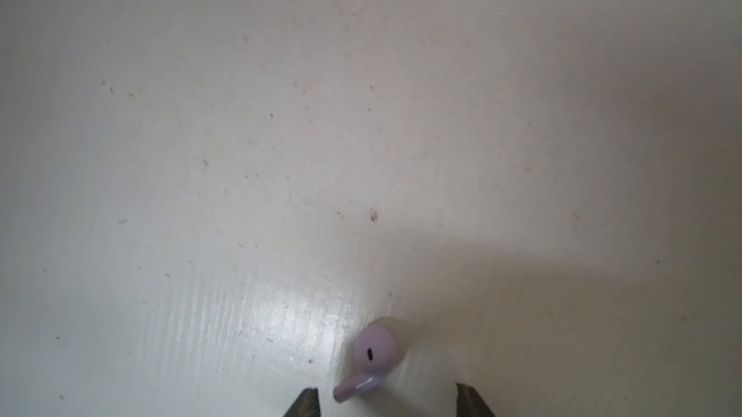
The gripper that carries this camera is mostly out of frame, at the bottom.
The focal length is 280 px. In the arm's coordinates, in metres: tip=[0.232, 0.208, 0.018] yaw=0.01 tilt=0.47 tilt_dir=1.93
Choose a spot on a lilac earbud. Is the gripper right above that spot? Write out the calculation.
Lilac earbud: at (376, 347)
Where the gripper would land: (391, 386)
Error right in the picture ~ -0.006 m
Error up in the picture ~ 0.015 m
Picture right, in the arm's axes = (cos(yaw), sin(yaw)) = (cos(0.01), sin(0.01)) = (1.000, 0.010)
Picture up, in the arm's axes = (-sin(yaw), cos(yaw)) = (-0.010, 1.000)
Move = error right * picture right + error up * picture up = -0.006 * (1.000, 0.010) + 0.015 * (-0.010, 1.000) = (-0.006, 0.015) m
New position = tip + move = (0.232, 0.208) + (-0.006, 0.015) = (0.226, 0.223) m
Distance to move = sqrt((-0.006)**2 + 0.015**2) = 0.016 m
Lined up (within 0.02 m)? 0.016 < 0.02, so yes
